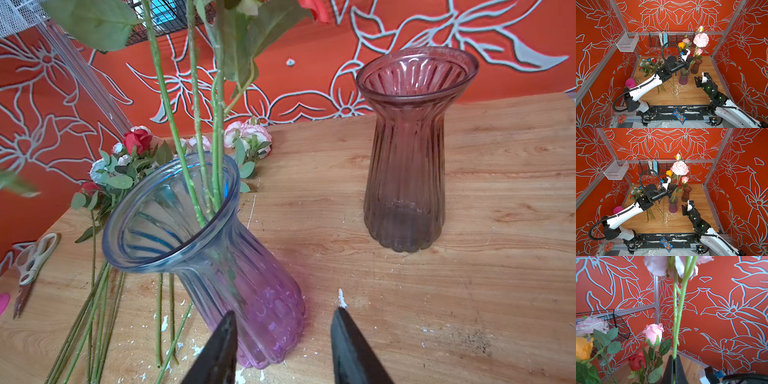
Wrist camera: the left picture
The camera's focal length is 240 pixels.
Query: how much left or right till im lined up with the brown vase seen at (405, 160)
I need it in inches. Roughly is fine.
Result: 5 inches right
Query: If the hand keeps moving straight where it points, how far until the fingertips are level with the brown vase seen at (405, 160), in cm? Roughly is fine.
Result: 17 centimetres
